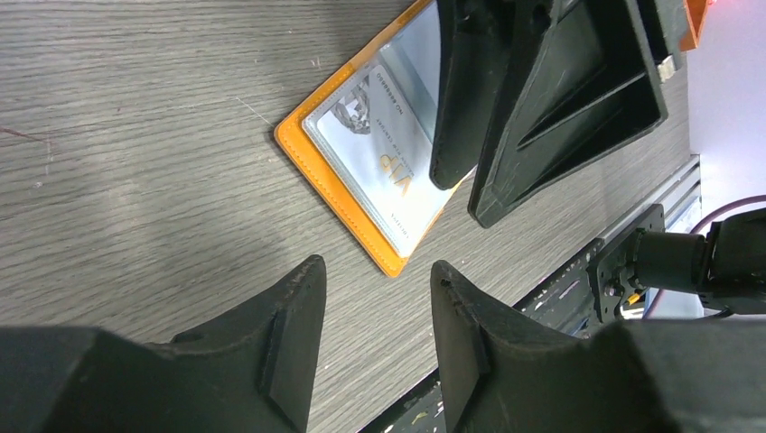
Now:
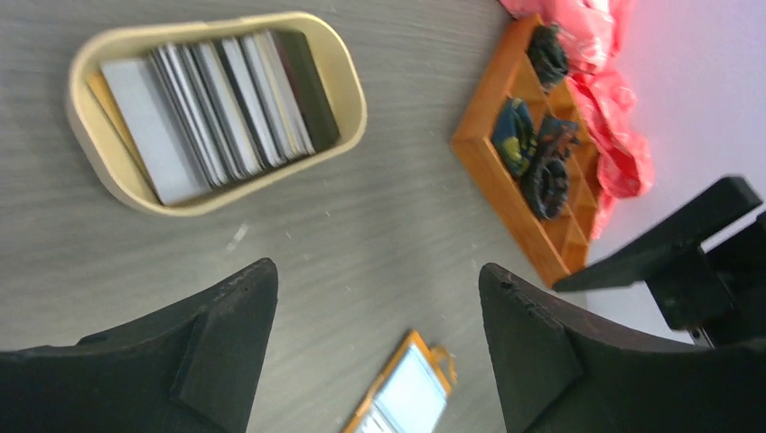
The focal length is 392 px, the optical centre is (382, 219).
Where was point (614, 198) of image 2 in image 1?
out of view
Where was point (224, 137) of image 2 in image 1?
out of view
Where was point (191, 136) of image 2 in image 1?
out of view
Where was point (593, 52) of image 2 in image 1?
out of view
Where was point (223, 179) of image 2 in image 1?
out of view
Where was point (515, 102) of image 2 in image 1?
out of view
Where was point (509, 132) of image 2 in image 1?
out of view
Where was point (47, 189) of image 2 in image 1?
out of view
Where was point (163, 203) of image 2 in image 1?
out of view
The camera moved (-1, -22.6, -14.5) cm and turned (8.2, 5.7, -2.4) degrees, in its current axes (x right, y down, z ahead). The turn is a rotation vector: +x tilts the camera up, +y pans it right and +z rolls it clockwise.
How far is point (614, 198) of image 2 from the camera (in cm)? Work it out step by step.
Same point in image 1: out of view, so can't triangulate
Depth by eye ≈ 73.5 cm
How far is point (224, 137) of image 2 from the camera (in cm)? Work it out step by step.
Same point in image 1: out of view, so can't triangulate
Depth by eye ≈ 24.9 cm
